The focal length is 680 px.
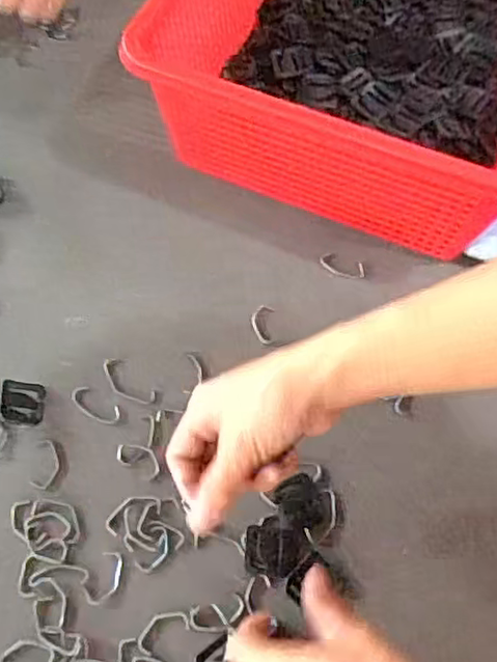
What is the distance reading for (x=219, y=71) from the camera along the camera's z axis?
1.966ft

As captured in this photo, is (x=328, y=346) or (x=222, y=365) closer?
(x=328, y=346)

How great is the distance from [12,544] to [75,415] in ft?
0.31

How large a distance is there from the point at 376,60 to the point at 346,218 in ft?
0.51

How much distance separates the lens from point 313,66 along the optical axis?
1.983ft

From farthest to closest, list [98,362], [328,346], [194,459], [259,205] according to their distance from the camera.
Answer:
[259,205], [98,362], [194,459], [328,346]

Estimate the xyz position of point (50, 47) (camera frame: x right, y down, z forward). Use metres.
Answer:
(-0.184, -0.263, 0.631)

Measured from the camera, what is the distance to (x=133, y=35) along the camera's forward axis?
484mm

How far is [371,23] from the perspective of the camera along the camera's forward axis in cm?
64.0

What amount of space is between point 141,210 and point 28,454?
0.734 feet

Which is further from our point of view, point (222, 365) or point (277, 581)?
point (222, 365)

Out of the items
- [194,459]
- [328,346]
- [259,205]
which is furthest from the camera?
[259,205]

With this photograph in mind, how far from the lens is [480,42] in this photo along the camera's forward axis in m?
0.62

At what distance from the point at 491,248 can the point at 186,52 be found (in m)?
0.28

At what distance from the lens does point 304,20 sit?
633 mm

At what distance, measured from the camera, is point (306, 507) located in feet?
1.50

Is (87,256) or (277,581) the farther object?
(87,256)

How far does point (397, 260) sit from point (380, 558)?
227 millimetres

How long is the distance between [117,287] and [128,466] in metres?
0.14

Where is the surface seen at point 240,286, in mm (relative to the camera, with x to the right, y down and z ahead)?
(-7, -34, 538)

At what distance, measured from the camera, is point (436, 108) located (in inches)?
23.17

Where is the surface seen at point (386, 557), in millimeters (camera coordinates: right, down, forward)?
(89, 148, 450)

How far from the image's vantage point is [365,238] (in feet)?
1.83
